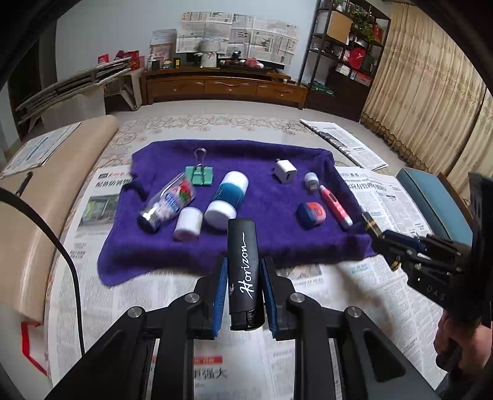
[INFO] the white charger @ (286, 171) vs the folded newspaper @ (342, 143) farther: The folded newspaper
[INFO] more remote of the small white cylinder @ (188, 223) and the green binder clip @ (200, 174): The green binder clip
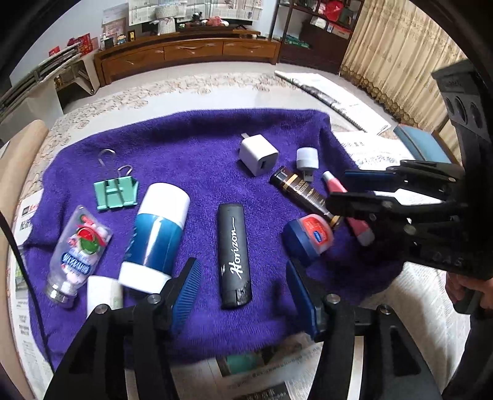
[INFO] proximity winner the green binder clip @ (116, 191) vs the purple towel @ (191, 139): The green binder clip
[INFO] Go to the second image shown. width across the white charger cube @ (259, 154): 4.0 centimetres
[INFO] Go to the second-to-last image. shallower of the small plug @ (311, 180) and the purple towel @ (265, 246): The purple towel
